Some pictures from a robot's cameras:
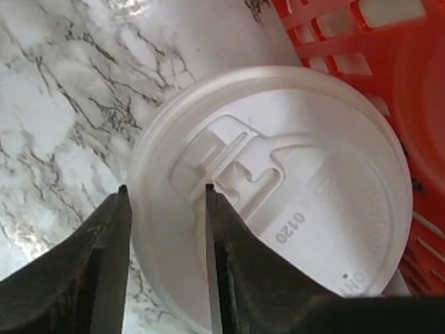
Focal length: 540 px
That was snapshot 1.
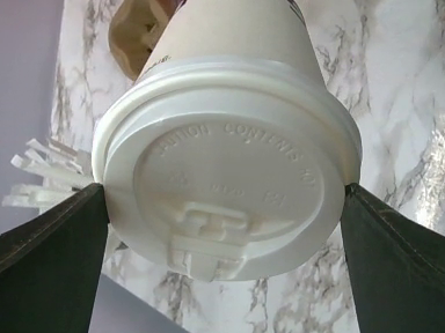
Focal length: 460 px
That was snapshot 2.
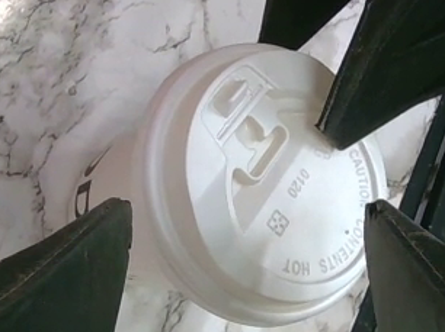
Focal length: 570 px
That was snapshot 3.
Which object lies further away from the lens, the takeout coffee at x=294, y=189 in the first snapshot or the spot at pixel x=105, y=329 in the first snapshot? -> The takeout coffee at x=294, y=189 in the first snapshot.
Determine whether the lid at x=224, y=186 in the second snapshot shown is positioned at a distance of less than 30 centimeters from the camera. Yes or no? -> Yes.
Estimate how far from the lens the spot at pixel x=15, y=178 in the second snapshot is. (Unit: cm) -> 82.5 centimeters.
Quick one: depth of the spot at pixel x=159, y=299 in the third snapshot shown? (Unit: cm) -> 27.9 centimeters.
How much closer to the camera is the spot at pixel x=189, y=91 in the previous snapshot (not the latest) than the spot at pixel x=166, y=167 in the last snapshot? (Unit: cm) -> 3.5 centimeters.
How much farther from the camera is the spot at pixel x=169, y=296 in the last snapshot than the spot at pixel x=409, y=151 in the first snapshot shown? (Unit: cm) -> 11.6 centimeters.
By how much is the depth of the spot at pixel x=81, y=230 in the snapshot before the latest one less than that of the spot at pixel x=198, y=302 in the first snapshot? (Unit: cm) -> 4.2 centimeters.
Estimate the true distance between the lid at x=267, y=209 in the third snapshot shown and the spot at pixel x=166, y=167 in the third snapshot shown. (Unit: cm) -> 3.2 centimeters.
